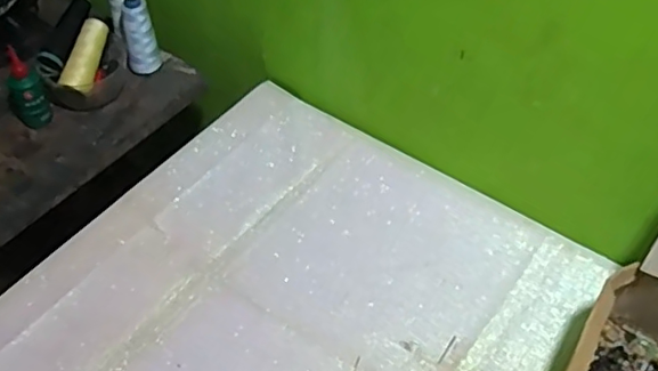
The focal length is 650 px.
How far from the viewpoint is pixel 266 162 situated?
808 millimetres

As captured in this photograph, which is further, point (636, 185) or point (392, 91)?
point (392, 91)

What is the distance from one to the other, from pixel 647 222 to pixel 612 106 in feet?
0.42

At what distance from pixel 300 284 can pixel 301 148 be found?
0.640 ft

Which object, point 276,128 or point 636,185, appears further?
point 276,128

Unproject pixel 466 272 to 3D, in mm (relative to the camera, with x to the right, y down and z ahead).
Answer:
(145, 94, 722)

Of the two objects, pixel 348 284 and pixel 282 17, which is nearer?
pixel 348 284

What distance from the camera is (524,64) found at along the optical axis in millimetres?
674

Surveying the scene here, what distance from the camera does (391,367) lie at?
65.0 cm

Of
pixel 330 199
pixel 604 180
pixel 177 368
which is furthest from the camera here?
pixel 330 199

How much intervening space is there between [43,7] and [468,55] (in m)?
0.66

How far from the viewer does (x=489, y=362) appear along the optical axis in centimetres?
66.0

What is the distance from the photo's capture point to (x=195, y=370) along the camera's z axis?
0.64 m

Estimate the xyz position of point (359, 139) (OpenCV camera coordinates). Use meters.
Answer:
(0.035, -0.057, 0.839)

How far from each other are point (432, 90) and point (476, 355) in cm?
29.5

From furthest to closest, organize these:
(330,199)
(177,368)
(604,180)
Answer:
(330,199) → (604,180) → (177,368)

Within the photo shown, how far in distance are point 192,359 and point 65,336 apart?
0.14 metres

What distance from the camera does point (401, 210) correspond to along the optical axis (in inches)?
30.59

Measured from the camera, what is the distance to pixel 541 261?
0.73 meters

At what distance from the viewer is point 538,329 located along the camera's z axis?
0.69m

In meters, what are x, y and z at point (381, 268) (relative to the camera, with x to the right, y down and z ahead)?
(0.054, 0.092, 0.721)

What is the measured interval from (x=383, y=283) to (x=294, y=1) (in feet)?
1.18

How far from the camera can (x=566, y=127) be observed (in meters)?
0.70
